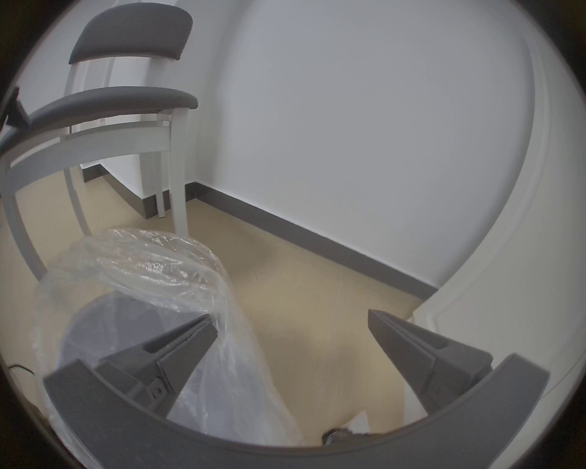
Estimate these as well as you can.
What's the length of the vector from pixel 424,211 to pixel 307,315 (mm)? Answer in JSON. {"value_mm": 520}
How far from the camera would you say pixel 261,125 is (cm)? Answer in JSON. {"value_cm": 48.8}
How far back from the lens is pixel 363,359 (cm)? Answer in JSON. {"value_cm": 34.4}
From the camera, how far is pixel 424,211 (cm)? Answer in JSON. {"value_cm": 45.2}
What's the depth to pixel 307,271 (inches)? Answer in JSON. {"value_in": 22.5}
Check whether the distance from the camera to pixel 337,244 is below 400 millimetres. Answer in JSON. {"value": false}
